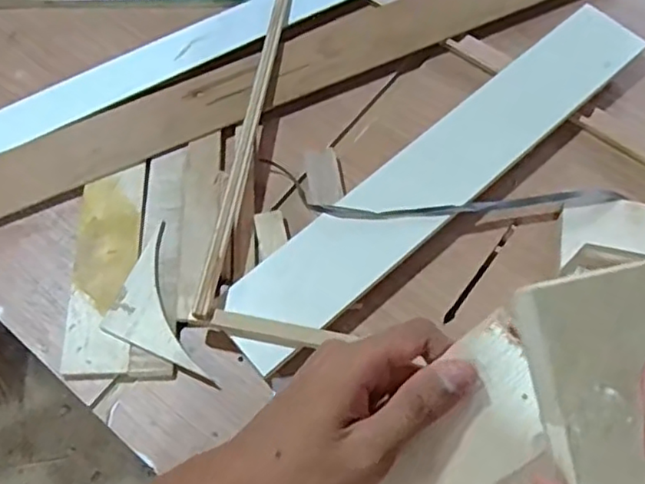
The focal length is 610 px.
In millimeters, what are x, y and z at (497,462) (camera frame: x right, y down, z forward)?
(78, 98, 291)

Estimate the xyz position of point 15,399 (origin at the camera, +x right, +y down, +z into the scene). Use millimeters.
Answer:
(-719, 367, 1408)

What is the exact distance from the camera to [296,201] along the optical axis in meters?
0.822

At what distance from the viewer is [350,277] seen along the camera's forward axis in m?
0.737

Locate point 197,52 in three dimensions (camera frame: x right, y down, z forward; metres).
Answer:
(-0.189, -0.285, 0.896)

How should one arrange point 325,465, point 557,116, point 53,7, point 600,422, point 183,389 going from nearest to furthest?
point 600,422
point 325,465
point 183,389
point 557,116
point 53,7

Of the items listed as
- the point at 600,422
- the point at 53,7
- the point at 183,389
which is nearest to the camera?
the point at 600,422

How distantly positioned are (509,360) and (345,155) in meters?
0.599

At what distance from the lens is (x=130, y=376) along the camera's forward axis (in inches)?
27.96

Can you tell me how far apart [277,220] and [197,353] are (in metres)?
0.195

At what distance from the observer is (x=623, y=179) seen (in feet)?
2.788

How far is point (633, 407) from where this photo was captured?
0.259 meters

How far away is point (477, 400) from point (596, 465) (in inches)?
2.05

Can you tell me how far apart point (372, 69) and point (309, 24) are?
11.9 centimetres

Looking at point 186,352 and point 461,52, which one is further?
point 461,52

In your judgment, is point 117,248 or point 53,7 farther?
point 53,7

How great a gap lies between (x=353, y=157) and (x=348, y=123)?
0.175ft

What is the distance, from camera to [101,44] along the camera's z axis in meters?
0.901

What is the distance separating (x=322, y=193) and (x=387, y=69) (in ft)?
0.738

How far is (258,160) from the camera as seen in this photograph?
0.827m

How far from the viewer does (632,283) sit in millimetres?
269

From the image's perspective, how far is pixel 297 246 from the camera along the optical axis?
0.747 meters

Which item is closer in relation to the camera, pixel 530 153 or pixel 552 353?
pixel 552 353
